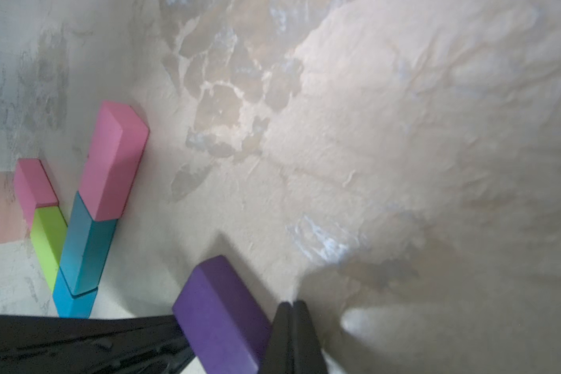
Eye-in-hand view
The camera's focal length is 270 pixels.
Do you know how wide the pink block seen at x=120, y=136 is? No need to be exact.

30 millimeters

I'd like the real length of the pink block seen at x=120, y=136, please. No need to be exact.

66 millimeters

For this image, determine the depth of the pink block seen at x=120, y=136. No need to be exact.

140 millimeters

